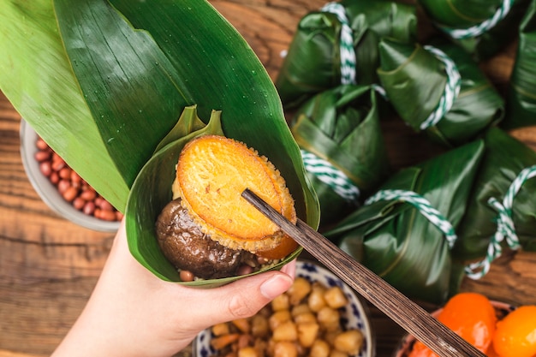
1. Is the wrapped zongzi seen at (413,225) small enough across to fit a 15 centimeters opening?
Yep
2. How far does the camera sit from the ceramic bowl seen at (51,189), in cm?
54.6 centimeters
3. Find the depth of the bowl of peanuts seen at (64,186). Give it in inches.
21.6 inches
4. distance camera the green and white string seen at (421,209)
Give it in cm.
50.6 centimeters
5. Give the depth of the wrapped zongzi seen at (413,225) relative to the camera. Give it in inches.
19.9 inches
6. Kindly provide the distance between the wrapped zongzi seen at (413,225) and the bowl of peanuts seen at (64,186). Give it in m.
0.232 meters
